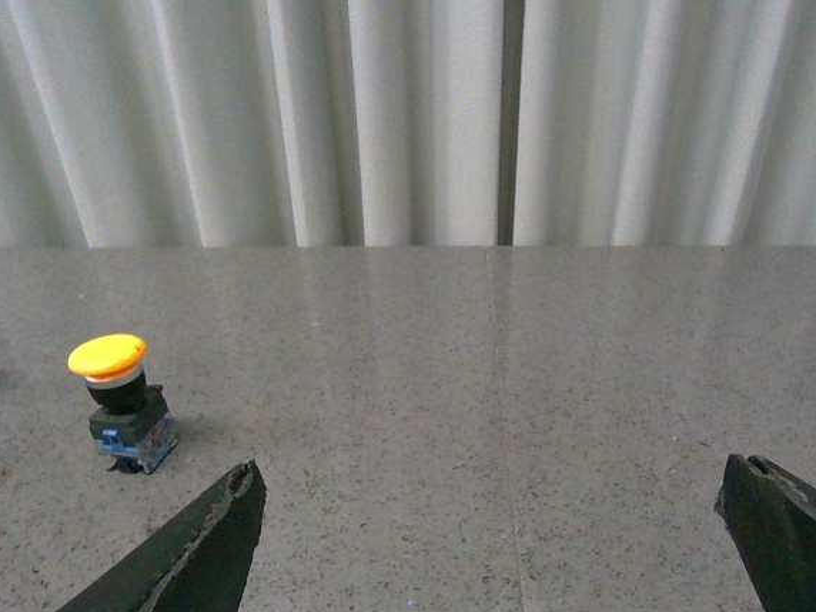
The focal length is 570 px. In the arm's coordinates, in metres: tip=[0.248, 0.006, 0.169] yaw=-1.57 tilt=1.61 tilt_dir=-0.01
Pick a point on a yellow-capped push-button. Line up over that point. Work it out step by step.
Yellow-capped push-button: pixel (120, 408)
Where the gripper would land: below the image
Error right in the image ≈ -0.181 m
Error up in the image ≈ 0.180 m
Image right, in the arm's axes = (cos(yaw), sin(yaw)) = (cos(-1.57), sin(-1.57)) = (0.001, -1.000)
Image up, in the arm's axes = (-sin(yaw), cos(yaw)) = (1.000, 0.001)
Move = error right × image right + error up × image up = -0.181 × (0.001, -1.000) + 0.180 × (1.000, 0.001) = (0.180, 0.181) m
Goal = tip + move = (0.248, 0.006) + (0.180, 0.181) = (0.428, 0.187) m
Distance to move = √(0.180² + 0.181²) = 0.255 m
Lined up before the move (within 0.02 m)? 0.255 ≥ 0.02, so no
